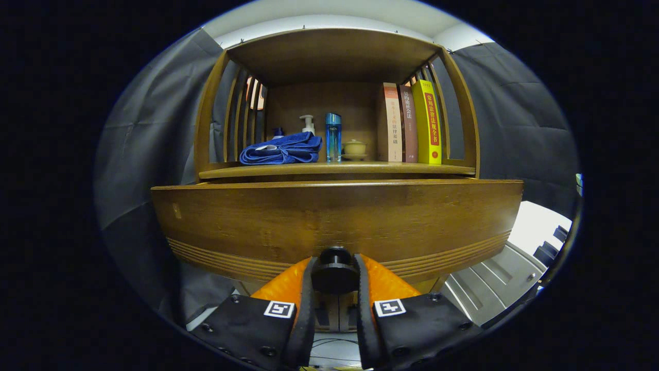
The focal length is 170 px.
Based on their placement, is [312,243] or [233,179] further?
[233,179]

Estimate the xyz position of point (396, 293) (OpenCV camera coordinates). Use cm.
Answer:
(3.7, 6.9, 7.7)

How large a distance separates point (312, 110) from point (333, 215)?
0.571 metres

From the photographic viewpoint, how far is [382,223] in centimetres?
14.4

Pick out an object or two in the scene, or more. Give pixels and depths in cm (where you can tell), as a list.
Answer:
- blue bottle (333, 136): 53.7 cm
- wooden top shelf (334, 54)
- folded blue towel (281, 149): 33.9 cm
- small lidded cup (354, 148): 51.4 cm
- white pump bottle (308, 123): 54.7 cm

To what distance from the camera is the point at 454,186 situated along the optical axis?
137 mm

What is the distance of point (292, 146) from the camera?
1.176 ft

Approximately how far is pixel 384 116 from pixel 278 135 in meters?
0.367

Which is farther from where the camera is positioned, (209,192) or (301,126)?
(301,126)

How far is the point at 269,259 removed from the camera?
0.151 m

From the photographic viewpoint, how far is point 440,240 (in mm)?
149

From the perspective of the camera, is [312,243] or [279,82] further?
[279,82]

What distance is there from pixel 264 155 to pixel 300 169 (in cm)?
16.3

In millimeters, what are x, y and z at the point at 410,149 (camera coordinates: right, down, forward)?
(213, -139, 424)

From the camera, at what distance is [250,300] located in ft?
0.207

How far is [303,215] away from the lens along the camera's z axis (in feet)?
0.463

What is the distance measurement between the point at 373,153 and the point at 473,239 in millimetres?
507

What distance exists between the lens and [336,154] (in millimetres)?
555
